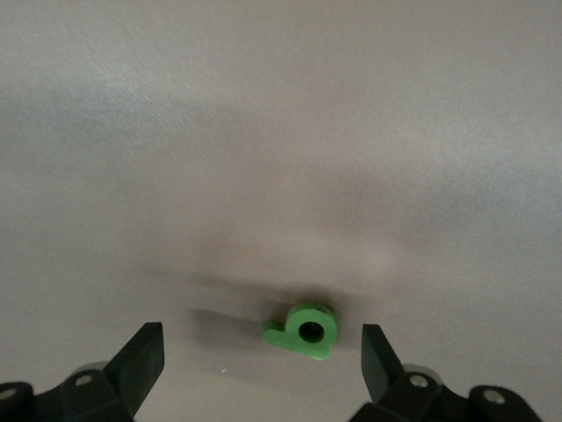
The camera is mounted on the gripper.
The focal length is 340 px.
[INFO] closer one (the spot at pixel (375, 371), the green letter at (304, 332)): the spot at pixel (375, 371)
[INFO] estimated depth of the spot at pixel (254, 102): 5.7 inches
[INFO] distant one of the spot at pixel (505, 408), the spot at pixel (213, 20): the spot at pixel (213, 20)
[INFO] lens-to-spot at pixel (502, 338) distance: 6.2 inches
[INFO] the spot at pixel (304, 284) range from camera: 6.2 inches
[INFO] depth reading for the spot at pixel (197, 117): 5.8 inches
